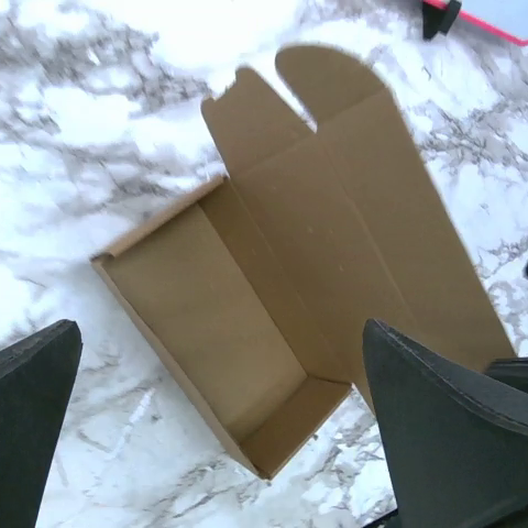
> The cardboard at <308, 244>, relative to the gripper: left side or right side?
right
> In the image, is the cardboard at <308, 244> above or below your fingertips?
above
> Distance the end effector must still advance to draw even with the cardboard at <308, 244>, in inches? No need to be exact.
4
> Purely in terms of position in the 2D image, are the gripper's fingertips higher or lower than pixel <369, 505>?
higher
